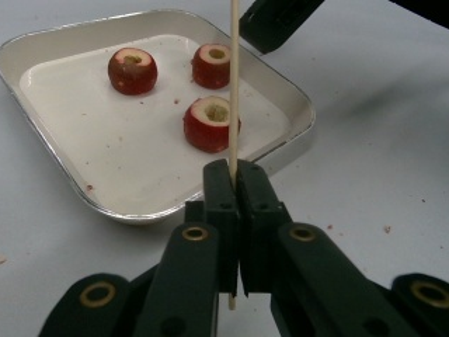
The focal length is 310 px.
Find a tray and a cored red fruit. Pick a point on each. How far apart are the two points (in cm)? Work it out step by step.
Tray: pixel (111, 135), depth ≈ 16.6 cm
Cored red fruit: pixel (132, 63), depth ≈ 18.0 cm
Gap in the image plane ≈ 4.5 cm
Depth gap = 18.0 − 16.6 = 1.4 cm
Straight-line distance = √(gap in the image plane² + depth gap²) = √(4.5² + 1.4²) = 4.7 cm
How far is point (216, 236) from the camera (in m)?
0.068
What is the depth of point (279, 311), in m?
0.069
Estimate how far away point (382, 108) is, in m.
0.237
